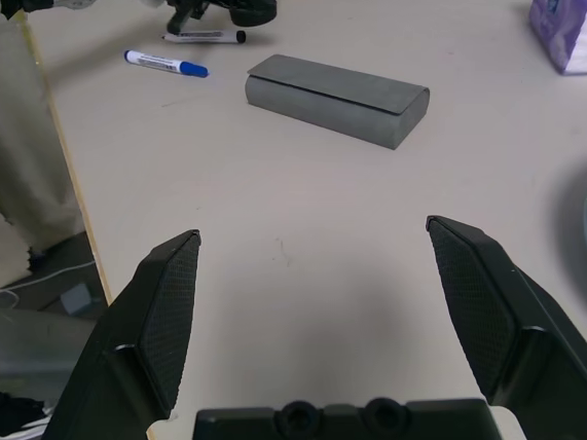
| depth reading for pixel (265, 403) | 20.1 cm. |
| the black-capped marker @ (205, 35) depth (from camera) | 47.7 cm. |
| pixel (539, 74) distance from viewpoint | 36.6 cm. |
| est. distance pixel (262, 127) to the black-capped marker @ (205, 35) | 20.5 cm. |
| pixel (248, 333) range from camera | 22.6 cm. |
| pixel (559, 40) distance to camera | 34.7 cm. |
